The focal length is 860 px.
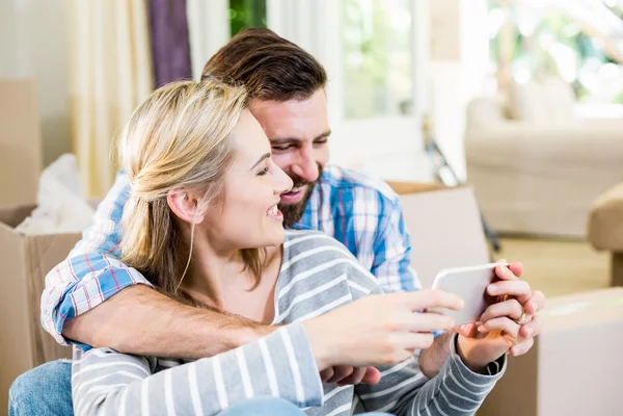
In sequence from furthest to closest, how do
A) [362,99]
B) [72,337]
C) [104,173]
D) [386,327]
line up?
[362,99] → [104,173] → [72,337] → [386,327]

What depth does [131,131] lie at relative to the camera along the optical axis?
1.19 m

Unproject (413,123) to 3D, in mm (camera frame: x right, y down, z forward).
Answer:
(508, -420, 4289)

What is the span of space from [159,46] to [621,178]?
2.57 metres

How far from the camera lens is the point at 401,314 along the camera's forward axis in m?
0.88

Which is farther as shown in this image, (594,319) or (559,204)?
(559,204)

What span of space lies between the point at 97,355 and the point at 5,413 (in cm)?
88

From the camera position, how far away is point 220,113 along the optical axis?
3.76 feet

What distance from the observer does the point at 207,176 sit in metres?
1.14

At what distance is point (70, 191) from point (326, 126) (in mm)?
832

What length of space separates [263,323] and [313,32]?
2752mm

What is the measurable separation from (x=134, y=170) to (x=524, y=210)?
13.1 feet

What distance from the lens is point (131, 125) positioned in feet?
3.90

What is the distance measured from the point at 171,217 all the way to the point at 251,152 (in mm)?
160

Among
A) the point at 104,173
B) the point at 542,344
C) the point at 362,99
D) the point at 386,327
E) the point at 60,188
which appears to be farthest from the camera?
the point at 362,99

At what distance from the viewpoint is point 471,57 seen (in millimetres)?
7371

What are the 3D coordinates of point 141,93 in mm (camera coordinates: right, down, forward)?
(-627, -424, 3188)

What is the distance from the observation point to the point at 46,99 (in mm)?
3344

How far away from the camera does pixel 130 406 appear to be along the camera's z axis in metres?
0.91

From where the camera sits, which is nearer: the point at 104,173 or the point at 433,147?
the point at 104,173

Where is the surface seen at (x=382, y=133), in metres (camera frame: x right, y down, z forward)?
(0.34, -0.35, 4.10)

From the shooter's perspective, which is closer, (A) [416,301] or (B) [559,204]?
(A) [416,301]

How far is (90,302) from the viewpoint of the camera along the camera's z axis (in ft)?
3.62
